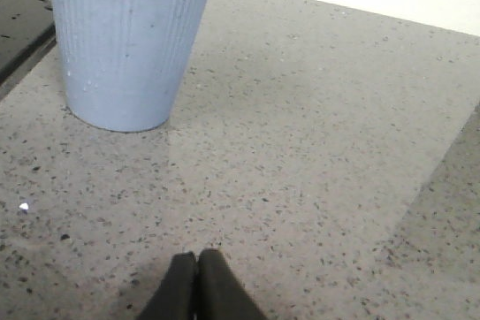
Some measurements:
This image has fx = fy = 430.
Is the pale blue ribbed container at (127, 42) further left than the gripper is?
yes

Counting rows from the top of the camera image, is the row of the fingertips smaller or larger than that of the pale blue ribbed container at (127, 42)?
larger

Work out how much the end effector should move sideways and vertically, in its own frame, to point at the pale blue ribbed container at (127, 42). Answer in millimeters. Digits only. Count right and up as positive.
-30, 55

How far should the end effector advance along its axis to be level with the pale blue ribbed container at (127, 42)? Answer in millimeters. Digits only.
92

